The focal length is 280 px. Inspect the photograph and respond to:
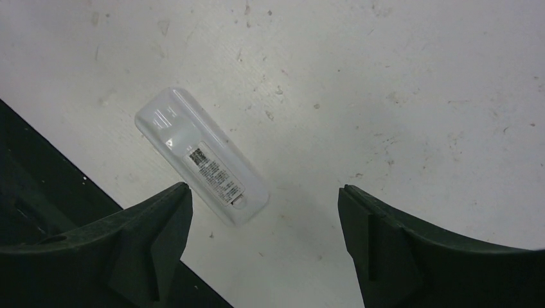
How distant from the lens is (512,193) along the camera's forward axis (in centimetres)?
27.9

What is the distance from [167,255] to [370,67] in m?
0.234

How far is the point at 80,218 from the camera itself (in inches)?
9.97

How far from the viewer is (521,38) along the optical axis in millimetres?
268

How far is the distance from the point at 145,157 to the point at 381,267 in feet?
0.728

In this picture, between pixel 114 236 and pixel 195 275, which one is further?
pixel 195 275

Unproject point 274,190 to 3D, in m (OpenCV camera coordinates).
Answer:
(0.003, 0.035, 0.263)

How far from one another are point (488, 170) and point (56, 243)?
34.2cm

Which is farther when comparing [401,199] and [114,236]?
[401,199]

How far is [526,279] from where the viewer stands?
0.151 feet

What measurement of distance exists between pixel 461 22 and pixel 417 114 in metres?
0.098

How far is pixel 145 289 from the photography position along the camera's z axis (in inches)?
3.72

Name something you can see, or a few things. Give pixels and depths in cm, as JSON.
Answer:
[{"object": "white remote control", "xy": [201, 163], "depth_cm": 23.5}]

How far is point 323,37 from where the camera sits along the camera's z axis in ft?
0.838

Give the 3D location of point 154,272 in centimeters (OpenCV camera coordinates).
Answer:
(-4.2, 4.4, 10.1)

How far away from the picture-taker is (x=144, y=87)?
9.79 inches

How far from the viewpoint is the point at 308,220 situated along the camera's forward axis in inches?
10.53

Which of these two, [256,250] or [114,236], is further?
[256,250]
